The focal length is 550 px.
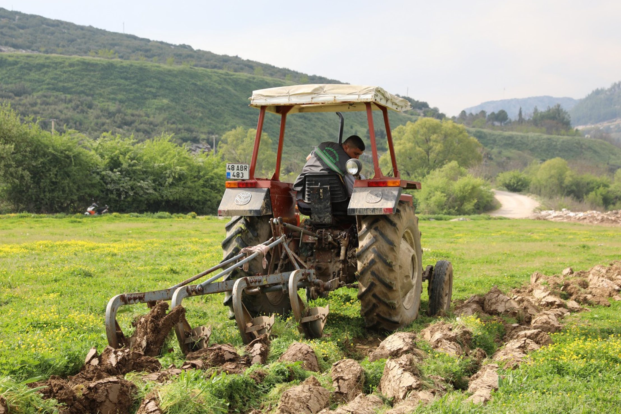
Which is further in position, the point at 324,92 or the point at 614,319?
the point at 614,319

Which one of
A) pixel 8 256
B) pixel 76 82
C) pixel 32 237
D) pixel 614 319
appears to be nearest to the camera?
pixel 614 319

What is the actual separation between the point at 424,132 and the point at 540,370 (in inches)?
2341

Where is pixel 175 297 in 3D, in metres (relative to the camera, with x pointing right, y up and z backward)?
(-1.30, -0.87, -5.35)

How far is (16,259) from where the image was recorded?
38.1ft

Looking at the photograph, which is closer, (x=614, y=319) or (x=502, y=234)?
(x=614, y=319)

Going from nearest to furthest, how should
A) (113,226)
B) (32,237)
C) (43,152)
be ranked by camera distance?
(32,237), (113,226), (43,152)

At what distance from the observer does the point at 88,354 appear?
5035mm

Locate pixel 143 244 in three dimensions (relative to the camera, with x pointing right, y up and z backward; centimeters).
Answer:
(-476, -107, -1581)

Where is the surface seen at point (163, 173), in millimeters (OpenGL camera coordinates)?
(-8932, 2046, -33655)

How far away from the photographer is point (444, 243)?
65.0 ft

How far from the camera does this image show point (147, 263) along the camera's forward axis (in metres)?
12.2

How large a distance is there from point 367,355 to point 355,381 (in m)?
1.32

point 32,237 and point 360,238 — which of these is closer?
point 360,238

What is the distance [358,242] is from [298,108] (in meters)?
2.28

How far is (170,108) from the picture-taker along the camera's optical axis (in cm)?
7261

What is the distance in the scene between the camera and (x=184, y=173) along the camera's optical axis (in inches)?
1346

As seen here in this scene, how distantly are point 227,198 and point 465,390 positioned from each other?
3.67m

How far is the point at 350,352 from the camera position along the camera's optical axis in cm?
612

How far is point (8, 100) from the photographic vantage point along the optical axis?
187 ft

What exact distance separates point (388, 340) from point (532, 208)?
49918 millimetres

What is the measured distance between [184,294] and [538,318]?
4.60 metres

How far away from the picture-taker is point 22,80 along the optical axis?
65.8m
